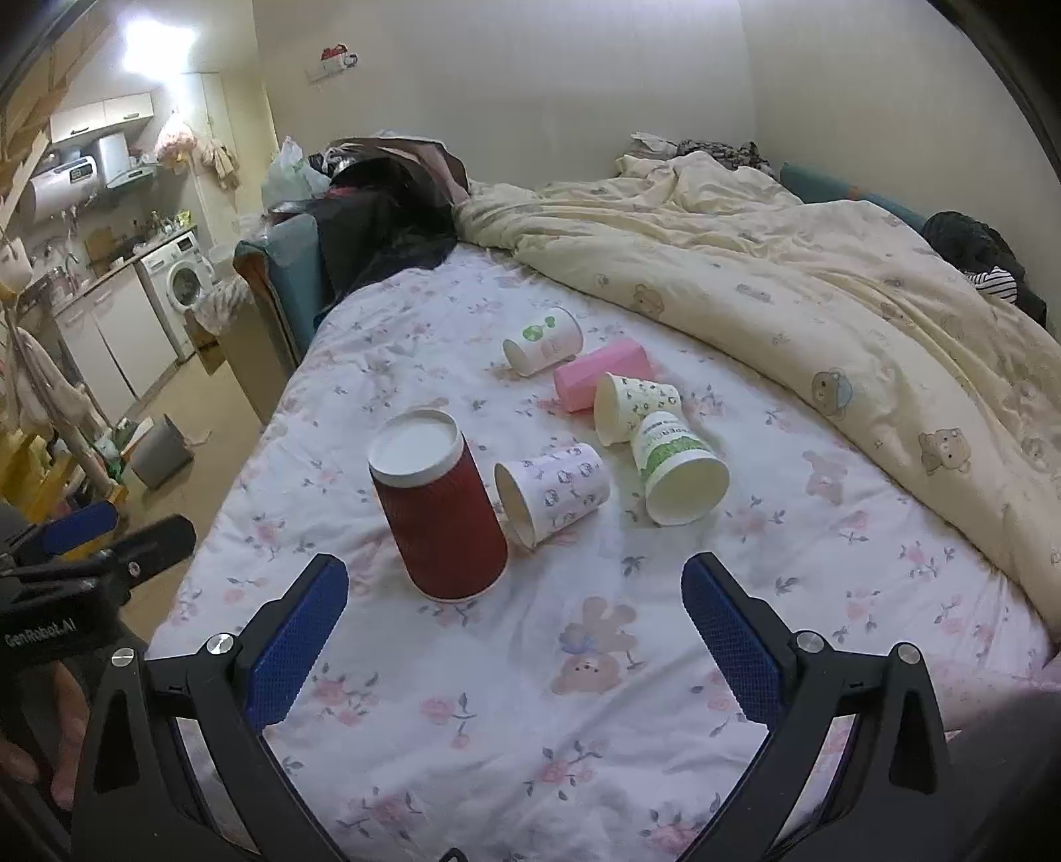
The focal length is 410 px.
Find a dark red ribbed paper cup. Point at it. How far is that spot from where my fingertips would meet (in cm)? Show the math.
Where the fingertips would meet: at (517, 554), depth ≈ 12.9 cm
Dark red ribbed paper cup: at (441, 514), depth ≈ 23.5 cm
Forward = object depth − fingertip depth = 23.5 − 12.9 = 10.6 cm
Right of the fingertips ≈ -4.3 cm
Down from the fingertips ≈ 0.6 cm
Distance = √(forward² + right² + down²) = √(10.6² + (-4.3)² + 0.6²) = 11.5 cm
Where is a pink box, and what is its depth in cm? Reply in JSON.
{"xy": [593, 372], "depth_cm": 40.7}
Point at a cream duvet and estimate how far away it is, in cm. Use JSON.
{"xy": [796, 279], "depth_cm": 48.3}
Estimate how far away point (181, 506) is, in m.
1.035
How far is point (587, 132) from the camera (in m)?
1.252
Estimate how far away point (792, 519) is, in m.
0.280
